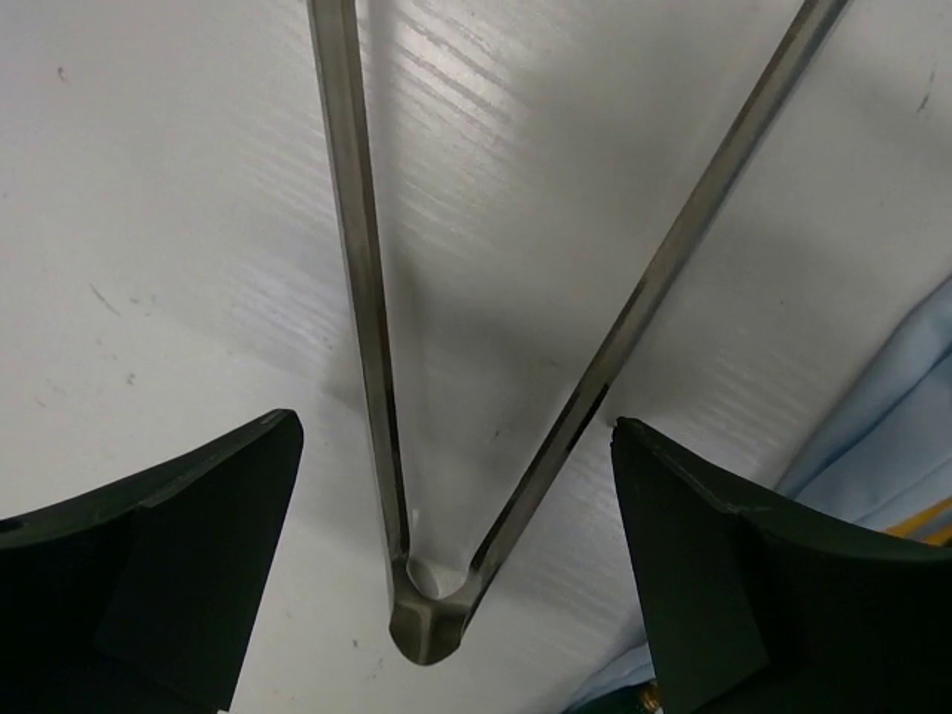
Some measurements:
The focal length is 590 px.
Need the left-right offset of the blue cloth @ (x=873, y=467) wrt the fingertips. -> Right: 10.2 cm
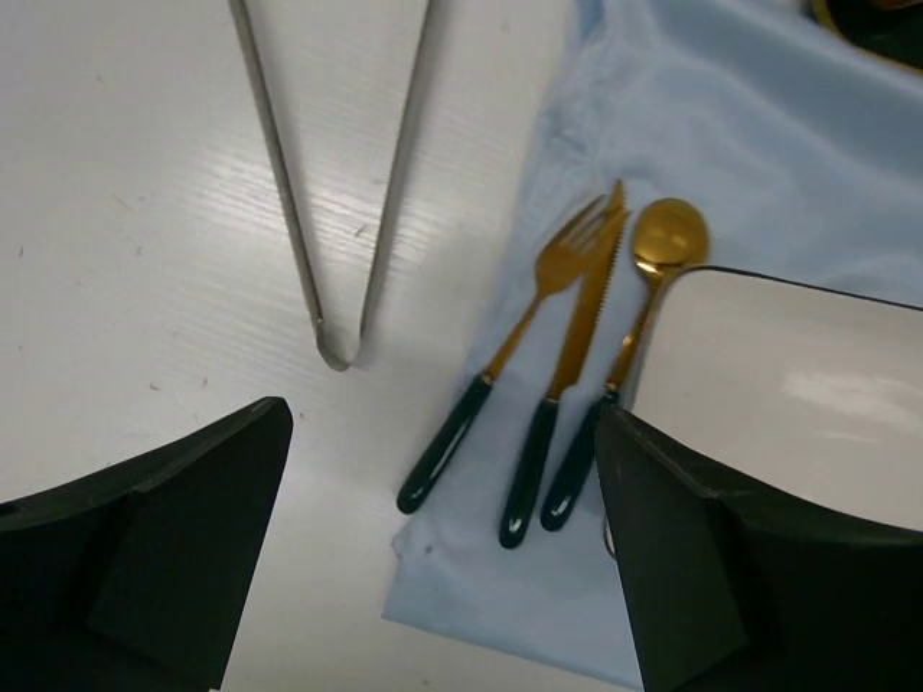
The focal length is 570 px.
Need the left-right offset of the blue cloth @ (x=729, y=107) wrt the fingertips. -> Right: 13.4 cm
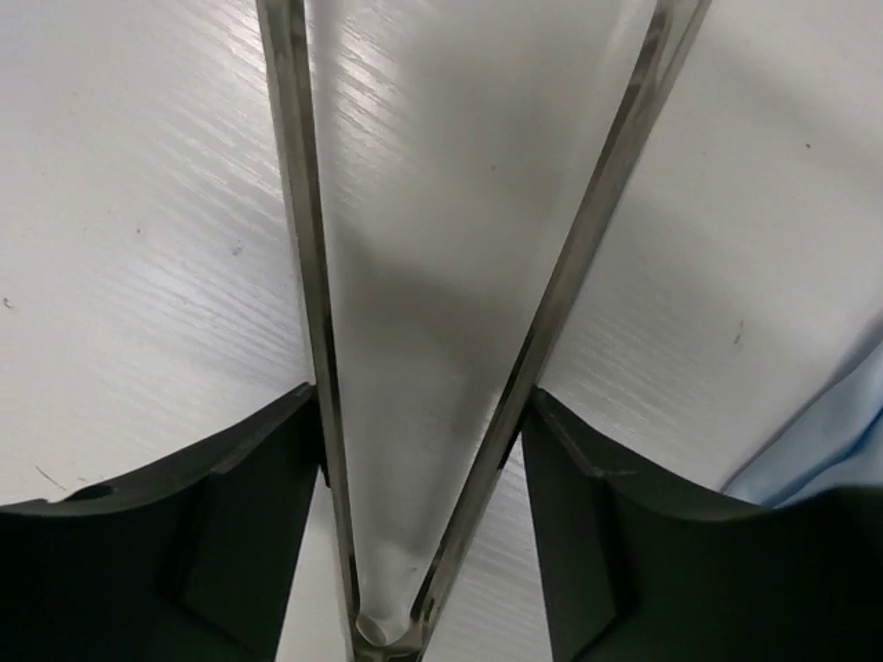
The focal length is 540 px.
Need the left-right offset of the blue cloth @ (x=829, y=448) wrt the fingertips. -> Right: 11.0 cm
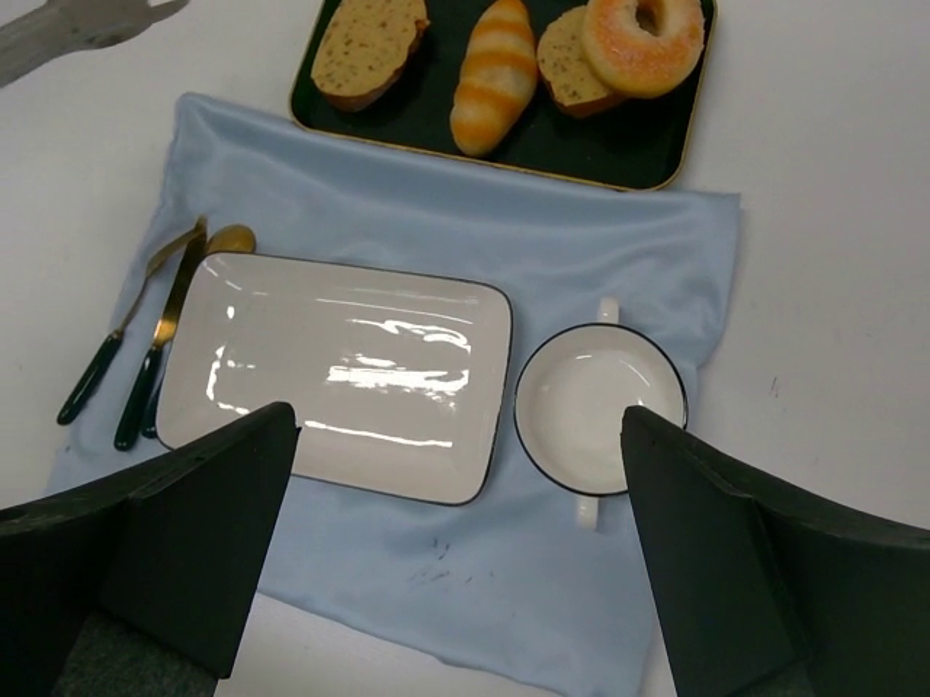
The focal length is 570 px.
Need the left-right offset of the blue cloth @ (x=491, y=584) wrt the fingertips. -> Right: 1.5 cm
